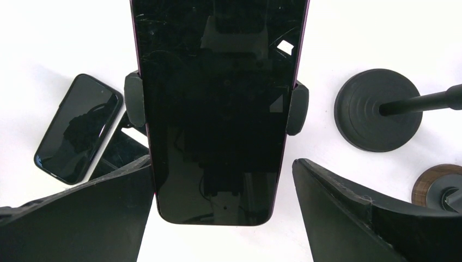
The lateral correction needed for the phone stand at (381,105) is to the right.
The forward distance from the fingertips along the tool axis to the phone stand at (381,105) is 140 millimetres.
